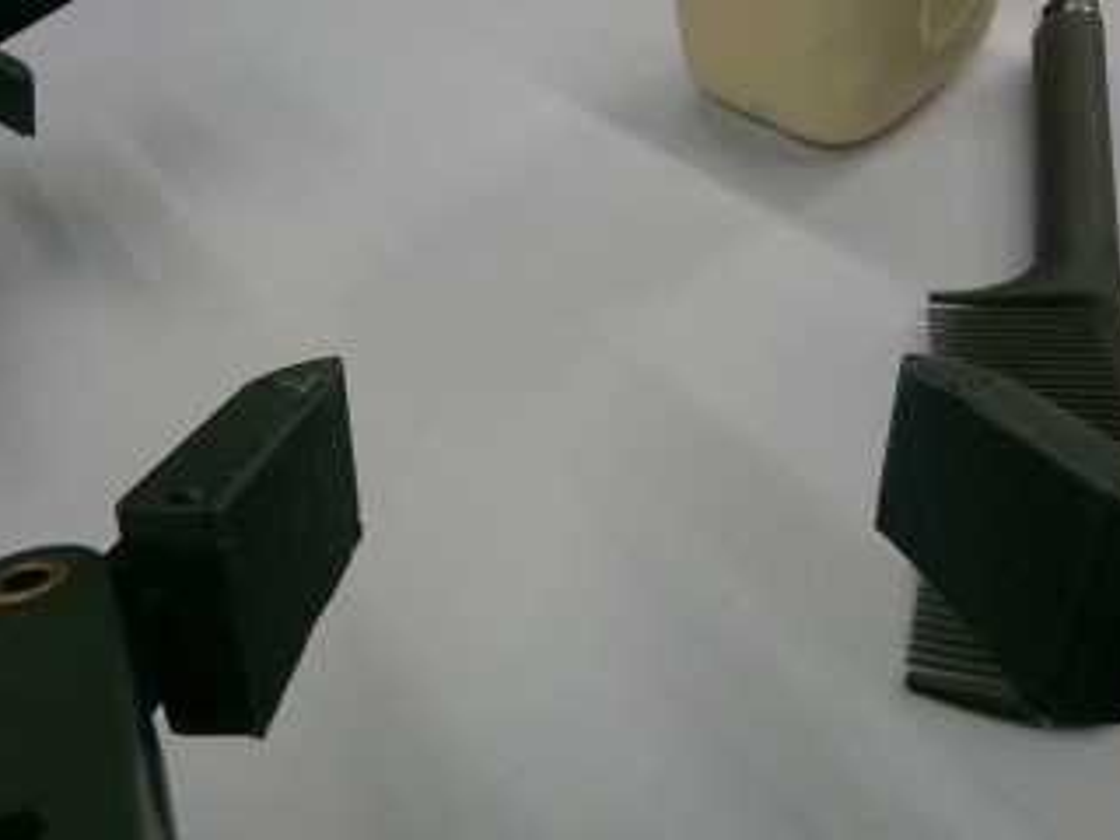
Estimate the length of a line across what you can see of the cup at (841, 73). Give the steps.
True span: about 8.6 cm
Opposite edges: (687, 73), (957, 73)
Span in pixels = 957 - 687 = 270 px
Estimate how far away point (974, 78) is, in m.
0.25
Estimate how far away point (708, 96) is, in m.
0.28
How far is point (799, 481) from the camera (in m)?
0.19
